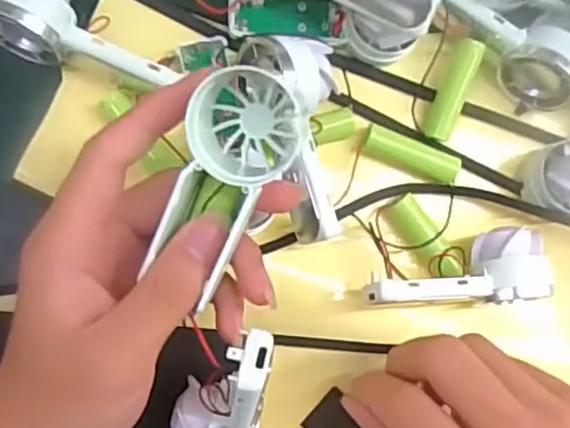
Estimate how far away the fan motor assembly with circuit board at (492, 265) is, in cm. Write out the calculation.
Endpoints: (365, 286), (552, 269)
Real size ≈ 9.1 cm
Apparent size = √((552 - 365)² + (286 - 269)²) = 188 px
Focal length ≈ 660 px
Depth = focal length · real size / apparent size = 660 · 9.1 / 188 = 31.9 cm
